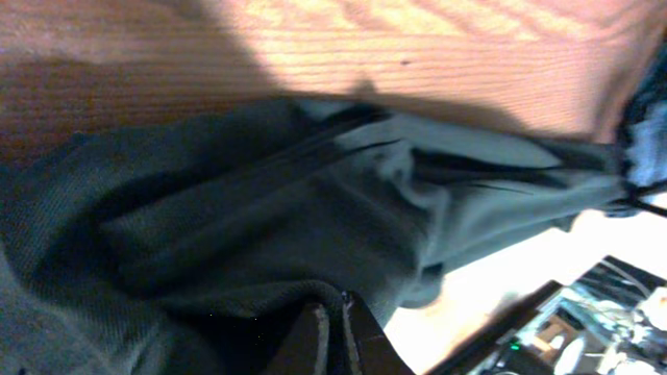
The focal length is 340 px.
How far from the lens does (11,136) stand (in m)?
0.116

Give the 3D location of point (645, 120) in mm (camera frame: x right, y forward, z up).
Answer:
(412, 447, 91)

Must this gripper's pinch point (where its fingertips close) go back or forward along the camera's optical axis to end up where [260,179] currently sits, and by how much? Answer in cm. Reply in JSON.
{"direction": "forward", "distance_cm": 6.8}

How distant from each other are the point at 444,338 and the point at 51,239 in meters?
0.403

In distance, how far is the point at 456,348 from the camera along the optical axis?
0.444 meters

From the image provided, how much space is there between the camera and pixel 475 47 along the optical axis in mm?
239

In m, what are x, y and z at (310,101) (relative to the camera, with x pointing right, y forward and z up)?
(-0.014, 0.178, 0.046)

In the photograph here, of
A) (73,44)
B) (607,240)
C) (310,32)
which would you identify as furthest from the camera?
(607,240)

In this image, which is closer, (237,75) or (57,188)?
(57,188)

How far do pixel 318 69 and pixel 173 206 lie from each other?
0.097 meters

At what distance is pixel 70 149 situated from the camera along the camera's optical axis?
0.124m

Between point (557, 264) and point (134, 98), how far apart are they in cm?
65.5

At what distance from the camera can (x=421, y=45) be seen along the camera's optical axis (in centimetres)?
21.0

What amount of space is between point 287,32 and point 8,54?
10.1cm

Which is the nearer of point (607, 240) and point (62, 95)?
point (62, 95)

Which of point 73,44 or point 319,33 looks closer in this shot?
point 73,44

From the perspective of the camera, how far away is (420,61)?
0.214m

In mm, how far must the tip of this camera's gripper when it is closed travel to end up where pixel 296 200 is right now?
85

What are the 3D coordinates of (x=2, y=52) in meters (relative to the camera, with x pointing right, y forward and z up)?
(-0.107, 0.108, 0.044)

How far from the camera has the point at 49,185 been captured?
11.7 cm

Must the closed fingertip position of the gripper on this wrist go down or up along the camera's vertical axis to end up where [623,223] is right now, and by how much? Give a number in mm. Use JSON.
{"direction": "down", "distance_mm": 46}

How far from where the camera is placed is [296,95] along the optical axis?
174 mm

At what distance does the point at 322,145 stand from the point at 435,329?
0.294m

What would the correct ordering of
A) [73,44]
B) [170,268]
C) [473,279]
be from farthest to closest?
[473,279] > [170,268] > [73,44]

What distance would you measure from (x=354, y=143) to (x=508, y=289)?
398mm

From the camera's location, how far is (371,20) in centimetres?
18.2

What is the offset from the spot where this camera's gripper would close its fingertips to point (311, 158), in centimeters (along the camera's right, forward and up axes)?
(-1.3, 8.5, 4.9)
